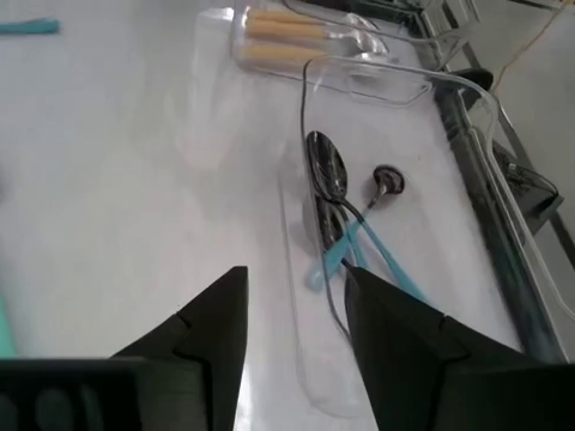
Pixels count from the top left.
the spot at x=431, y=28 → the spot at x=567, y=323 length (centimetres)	42.4
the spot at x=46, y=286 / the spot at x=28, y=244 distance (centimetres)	3.7
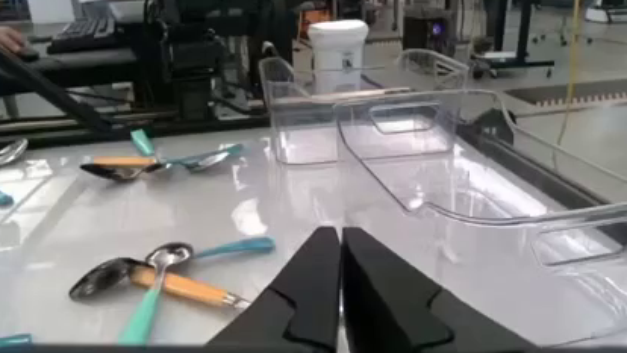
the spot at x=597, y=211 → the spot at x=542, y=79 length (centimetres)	374.6
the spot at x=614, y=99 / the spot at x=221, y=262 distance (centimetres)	337.1
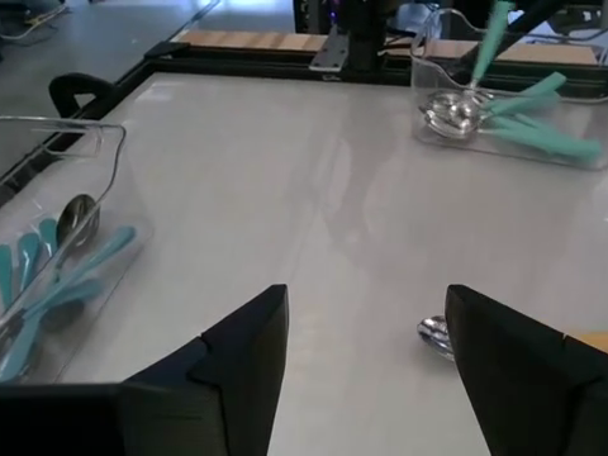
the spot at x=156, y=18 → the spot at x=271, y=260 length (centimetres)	290.9
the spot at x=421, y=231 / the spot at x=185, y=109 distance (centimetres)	39.1
